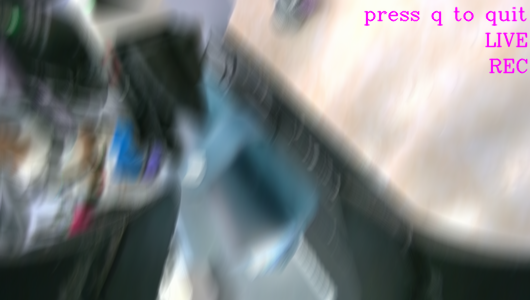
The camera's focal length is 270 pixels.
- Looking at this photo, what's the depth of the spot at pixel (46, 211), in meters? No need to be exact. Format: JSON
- {"answer_m": 2.77}
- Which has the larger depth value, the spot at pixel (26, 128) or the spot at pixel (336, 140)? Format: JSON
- {"answer": "spot at pixel (26, 128)"}
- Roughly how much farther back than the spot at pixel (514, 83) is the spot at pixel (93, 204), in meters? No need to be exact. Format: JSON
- {"answer_m": 2.44}
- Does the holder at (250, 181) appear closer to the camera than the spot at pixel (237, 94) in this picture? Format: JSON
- {"answer": true}
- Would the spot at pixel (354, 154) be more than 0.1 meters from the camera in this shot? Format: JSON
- {"answer": true}
